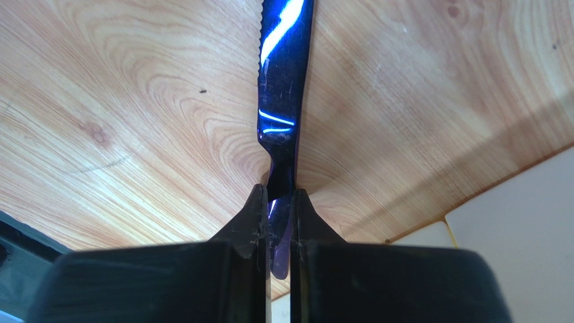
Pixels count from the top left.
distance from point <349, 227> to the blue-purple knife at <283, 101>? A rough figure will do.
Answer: 84 mm.
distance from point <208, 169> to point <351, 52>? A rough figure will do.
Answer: 91 mm.
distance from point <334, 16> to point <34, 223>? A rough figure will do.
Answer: 236 mm.
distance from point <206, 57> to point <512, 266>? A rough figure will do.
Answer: 153 mm.
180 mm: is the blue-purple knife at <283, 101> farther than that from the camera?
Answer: No.
